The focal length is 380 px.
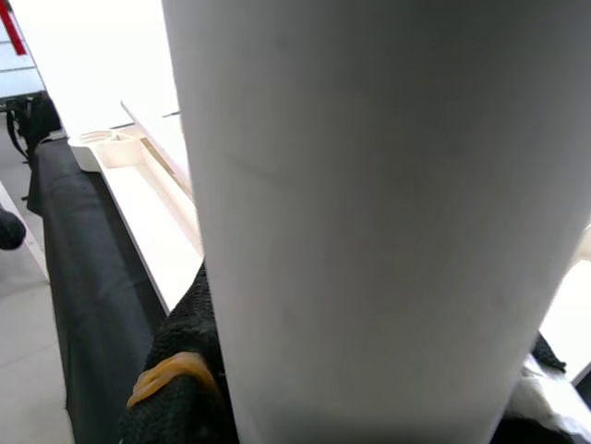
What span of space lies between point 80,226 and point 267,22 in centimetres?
35.8

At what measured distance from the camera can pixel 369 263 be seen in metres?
0.046

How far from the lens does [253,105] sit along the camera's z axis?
4.3 cm

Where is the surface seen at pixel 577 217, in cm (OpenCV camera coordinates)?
(3.6, 0.0, 4.7)

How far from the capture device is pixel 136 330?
0.232m

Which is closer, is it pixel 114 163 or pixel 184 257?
pixel 184 257

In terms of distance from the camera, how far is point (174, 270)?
0.800 feet

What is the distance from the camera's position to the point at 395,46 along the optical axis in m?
0.036

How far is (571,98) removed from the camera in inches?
1.52

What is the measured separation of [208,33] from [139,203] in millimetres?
306

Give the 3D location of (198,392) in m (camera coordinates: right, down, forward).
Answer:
(-0.016, 0.029, 0.061)

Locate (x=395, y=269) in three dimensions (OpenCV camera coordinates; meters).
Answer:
(0.012, 0.006, 0.046)

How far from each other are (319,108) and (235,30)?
0.013 meters

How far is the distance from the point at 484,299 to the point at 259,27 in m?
0.044

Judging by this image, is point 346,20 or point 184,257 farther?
point 184,257

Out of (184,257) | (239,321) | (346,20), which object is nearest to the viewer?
(346,20)

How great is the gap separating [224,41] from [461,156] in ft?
0.096

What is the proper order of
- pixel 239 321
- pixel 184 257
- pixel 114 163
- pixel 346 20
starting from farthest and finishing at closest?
pixel 114 163
pixel 184 257
pixel 239 321
pixel 346 20

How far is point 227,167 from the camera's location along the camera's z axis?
0.049 m

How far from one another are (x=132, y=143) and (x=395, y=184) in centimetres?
40.6

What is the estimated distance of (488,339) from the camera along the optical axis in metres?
0.053

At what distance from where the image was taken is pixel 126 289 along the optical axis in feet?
0.867
